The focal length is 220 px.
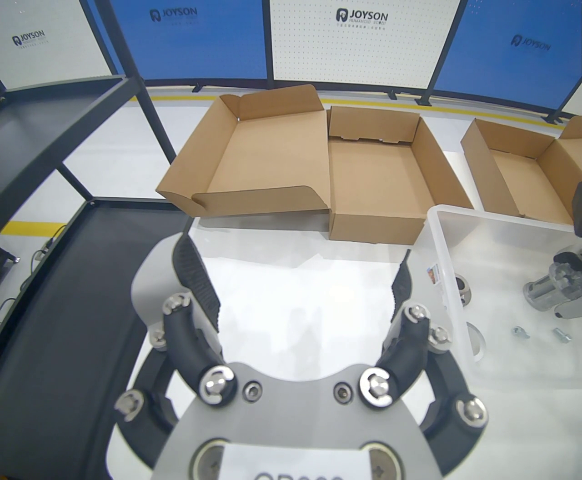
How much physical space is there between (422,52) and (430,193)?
1923 mm

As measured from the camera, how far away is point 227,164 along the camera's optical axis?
16.02 inches

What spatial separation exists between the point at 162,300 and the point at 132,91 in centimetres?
48.0

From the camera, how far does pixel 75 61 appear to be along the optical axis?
1518mm

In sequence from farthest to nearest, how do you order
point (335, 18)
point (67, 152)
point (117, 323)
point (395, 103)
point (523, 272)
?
point (395, 103)
point (335, 18)
point (117, 323)
point (523, 272)
point (67, 152)

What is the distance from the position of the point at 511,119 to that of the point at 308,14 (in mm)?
1934

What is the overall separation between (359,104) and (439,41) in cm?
70.5

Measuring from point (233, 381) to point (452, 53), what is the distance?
2429mm

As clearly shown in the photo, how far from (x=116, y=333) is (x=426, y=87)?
254.6 cm

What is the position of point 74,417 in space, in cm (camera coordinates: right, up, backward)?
(-38.3, -31.3, -34.1)

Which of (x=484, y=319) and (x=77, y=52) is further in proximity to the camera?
(x=77, y=52)

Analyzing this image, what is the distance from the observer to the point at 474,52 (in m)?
1.483

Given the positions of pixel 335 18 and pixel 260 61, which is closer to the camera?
pixel 335 18

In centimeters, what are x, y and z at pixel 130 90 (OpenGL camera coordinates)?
(-28.7, 27.1, -36.8)

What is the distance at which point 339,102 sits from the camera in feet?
6.199

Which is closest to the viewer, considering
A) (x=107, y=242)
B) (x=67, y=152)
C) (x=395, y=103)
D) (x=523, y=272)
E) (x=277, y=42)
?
(x=67, y=152)

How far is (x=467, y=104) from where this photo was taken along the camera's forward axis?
1848 mm

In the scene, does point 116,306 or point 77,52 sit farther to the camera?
point 77,52

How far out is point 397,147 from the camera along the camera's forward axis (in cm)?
50.4

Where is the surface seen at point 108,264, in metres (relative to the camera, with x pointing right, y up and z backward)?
(-0.458, -0.060, -0.530)

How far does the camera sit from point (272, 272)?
320mm

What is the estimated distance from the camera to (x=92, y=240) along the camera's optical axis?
1.885 ft

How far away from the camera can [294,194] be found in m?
0.279
